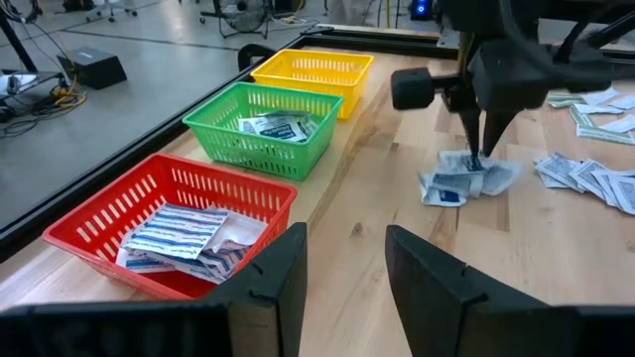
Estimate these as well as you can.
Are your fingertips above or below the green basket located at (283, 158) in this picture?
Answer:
In the picture, the fingertips are below the green basket located at (283, 158).
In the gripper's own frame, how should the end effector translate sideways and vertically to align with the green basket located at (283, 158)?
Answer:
Shift 4.9 centimeters to the left and 3.5 centimeters down.
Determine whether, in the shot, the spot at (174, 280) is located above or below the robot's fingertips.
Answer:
In the shot, the spot at (174, 280) is below the robot's fingertips.
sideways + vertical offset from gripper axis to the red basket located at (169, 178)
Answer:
To center the red basket located at (169, 178) on the tool axis, the gripper moves 15.4 centimeters to the left and 4.6 centimeters down.
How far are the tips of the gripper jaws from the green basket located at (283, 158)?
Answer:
roughly 22.8 centimeters
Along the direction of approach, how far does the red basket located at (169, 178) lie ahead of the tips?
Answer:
About 18.9 centimeters along the axis.
